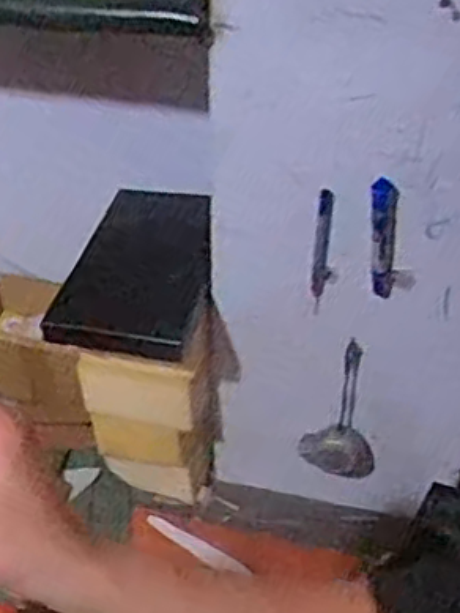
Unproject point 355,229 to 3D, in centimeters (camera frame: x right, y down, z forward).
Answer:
(12.1, -7.3, 90.0)

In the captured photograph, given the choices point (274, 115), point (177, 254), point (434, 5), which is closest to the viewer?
point (434, 5)

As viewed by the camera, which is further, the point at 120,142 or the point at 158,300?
the point at 120,142

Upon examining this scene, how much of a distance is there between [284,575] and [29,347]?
468 millimetres

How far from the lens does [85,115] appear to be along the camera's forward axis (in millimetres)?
1137

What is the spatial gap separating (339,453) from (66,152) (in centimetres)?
53.1

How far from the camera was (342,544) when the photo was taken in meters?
1.11

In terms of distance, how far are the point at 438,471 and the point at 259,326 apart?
290 millimetres

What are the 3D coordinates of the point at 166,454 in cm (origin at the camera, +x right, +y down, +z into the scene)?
(-8.1, 19.0, 112.0)

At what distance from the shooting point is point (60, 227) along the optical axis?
1.29m

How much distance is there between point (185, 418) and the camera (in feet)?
3.42

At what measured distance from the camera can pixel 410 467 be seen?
1076mm

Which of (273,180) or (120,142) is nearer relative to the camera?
(273,180)

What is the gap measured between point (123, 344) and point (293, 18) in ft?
1.24

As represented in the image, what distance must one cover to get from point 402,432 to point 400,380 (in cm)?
7.5

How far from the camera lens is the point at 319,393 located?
3.408 ft

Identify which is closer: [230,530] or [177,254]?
[177,254]

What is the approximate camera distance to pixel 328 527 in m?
1.12

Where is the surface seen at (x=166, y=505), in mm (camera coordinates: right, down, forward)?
(-85, 268, 1167)

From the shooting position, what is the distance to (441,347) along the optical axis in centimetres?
97.6

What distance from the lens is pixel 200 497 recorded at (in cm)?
115.2

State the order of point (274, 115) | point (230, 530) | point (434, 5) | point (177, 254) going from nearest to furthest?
point (434, 5), point (274, 115), point (177, 254), point (230, 530)

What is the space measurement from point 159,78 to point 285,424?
0.43 m
